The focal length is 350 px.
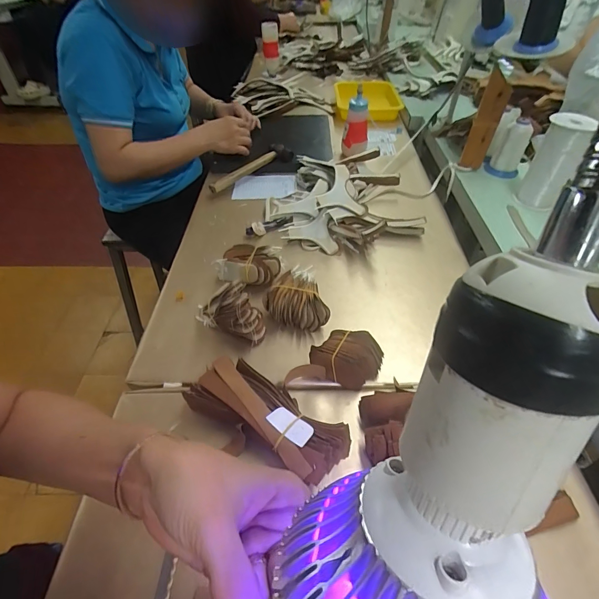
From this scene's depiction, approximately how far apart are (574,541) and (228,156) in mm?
886

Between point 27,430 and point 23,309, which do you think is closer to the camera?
point 27,430

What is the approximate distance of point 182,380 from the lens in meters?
0.47

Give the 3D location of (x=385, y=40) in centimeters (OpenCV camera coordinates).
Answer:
(32.8, -98.8, 135.1)

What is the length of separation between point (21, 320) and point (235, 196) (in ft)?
4.15

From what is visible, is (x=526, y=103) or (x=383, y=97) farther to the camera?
(x=383, y=97)

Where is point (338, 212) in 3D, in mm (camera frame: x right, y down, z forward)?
(73, -163, 661)

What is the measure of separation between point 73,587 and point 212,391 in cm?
20.7

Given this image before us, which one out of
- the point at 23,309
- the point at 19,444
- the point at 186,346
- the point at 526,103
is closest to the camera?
the point at 19,444

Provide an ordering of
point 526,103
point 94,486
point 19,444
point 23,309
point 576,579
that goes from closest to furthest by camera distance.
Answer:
point 94,486
point 19,444
point 576,579
point 526,103
point 23,309

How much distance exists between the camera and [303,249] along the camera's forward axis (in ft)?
2.15

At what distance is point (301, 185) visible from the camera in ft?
2.65

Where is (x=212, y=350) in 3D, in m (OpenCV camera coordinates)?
(-0.125, 0.073, 0.507)

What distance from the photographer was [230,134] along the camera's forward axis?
0.80 metres

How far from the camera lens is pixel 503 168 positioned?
77.4 centimetres

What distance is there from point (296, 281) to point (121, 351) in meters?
1.06

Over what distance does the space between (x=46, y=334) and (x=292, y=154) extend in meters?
1.30

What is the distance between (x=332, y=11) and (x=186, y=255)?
187.4 cm

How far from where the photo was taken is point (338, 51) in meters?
1.30

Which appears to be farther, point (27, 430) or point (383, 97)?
point (383, 97)

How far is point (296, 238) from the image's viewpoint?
65.8 cm

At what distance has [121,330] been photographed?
4.497 feet

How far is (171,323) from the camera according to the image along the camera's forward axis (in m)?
0.54
